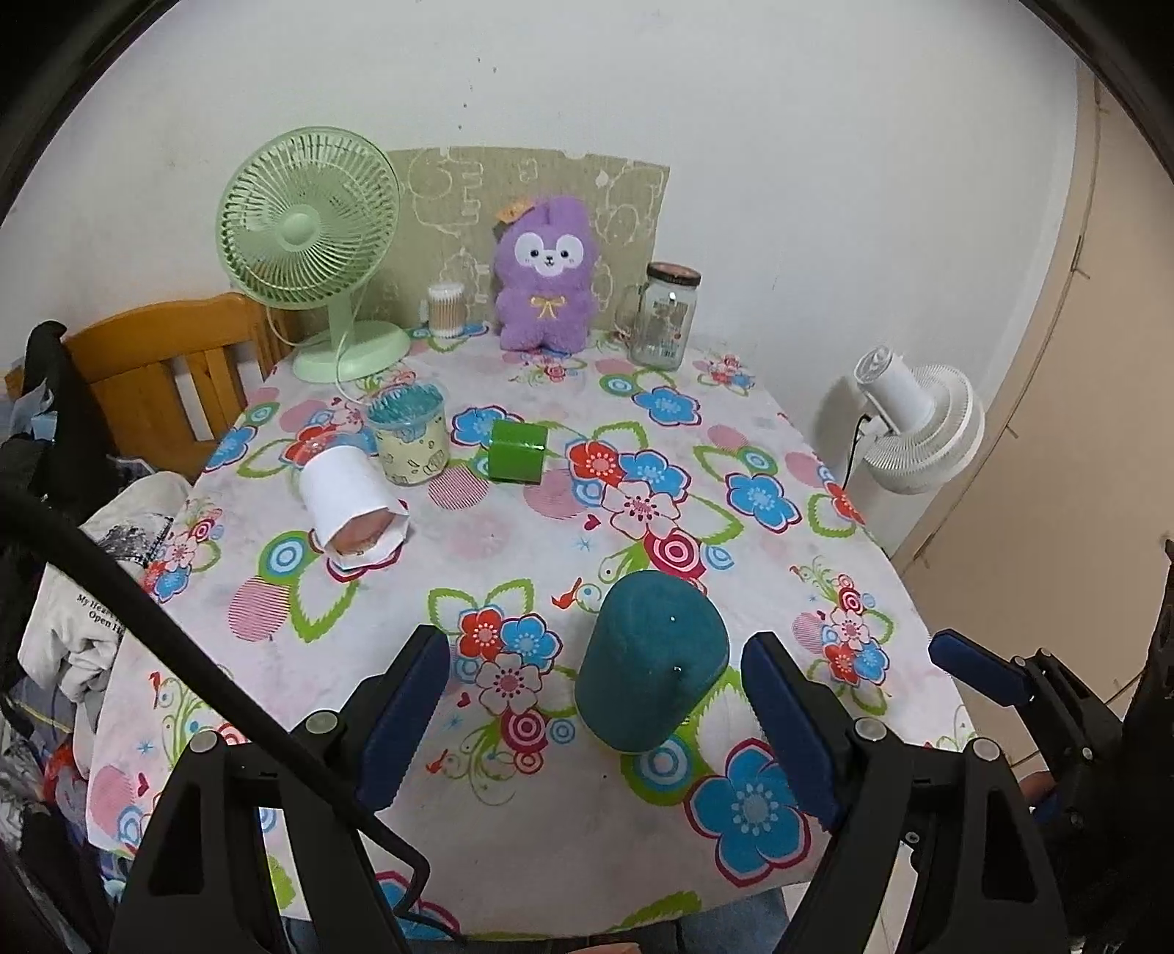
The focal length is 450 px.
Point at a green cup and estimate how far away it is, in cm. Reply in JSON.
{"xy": [518, 461], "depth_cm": 37.5}
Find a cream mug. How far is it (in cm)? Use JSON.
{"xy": [409, 439], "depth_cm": 34.1}
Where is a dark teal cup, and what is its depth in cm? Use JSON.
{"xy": [650, 665], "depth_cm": 17.6}
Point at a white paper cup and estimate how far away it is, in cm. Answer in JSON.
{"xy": [353, 507], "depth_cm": 27.4}
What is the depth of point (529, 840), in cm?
19.7
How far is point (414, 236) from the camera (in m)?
0.54
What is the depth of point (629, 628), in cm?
18.5
